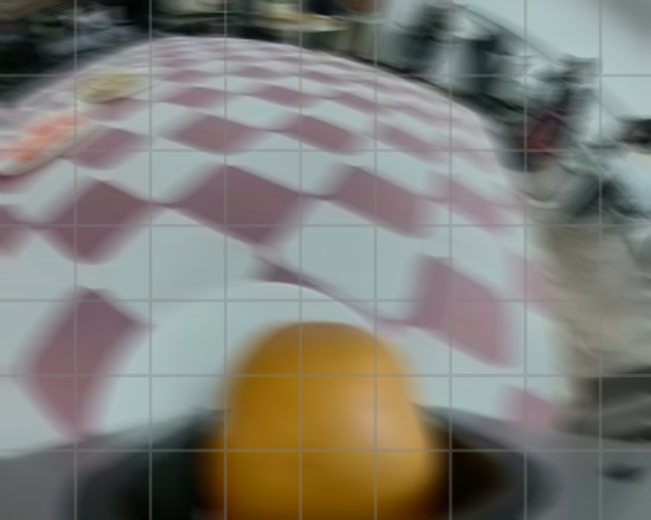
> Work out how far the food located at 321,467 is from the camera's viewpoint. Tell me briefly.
0.064 m, roughly.
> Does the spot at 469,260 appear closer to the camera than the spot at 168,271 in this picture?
No.
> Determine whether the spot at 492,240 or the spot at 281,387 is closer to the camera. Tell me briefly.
That's the spot at 281,387.
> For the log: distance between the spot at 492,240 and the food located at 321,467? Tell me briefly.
0.236 m or so.
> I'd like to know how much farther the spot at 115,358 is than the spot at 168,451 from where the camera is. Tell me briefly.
Looks like 0.029 m.
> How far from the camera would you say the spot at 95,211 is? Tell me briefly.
I'd estimate 0.145 m.
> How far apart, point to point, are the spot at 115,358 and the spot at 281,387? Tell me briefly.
Straight line: 0.095 m.
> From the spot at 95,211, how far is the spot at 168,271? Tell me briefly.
~0.091 m
